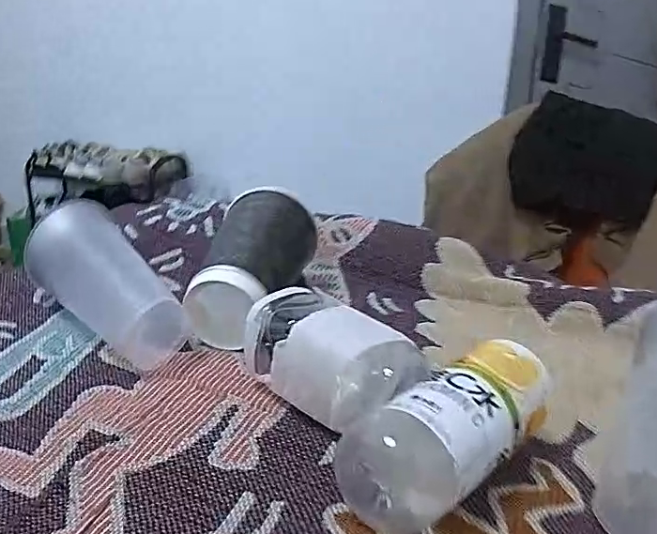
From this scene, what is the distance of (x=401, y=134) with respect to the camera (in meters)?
1.76

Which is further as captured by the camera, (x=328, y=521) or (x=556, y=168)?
(x=556, y=168)

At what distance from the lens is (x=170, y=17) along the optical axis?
6.043 ft

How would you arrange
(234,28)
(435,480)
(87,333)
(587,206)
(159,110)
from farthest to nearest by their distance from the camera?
(159,110), (234,28), (587,206), (87,333), (435,480)

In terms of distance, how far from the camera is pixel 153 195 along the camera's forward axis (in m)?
1.90

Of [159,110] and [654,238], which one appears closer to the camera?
[654,238]

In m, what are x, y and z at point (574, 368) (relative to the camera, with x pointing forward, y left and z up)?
(0.423, -0.196, -0.073)

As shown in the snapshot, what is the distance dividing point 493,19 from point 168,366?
59.77 inches

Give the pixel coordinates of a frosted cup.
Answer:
(107, 283)

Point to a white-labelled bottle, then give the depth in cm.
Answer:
(342, 358), 31.1 cm

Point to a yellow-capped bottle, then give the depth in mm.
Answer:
[445,443], 251 mm

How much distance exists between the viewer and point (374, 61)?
169.6cm

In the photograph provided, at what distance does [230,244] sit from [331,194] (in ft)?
4.91

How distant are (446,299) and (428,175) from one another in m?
0.65

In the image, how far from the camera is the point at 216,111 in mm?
1927

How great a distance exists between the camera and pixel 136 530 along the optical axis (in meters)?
0.25

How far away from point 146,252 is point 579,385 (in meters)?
0.41

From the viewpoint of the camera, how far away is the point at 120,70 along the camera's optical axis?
1.98 metres

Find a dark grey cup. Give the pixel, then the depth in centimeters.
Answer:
(262, 246), 43.1 centimeters

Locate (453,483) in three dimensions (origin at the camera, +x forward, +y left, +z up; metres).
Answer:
(0.249, -0.059, -0.098)

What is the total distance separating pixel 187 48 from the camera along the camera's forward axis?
1.87 metres
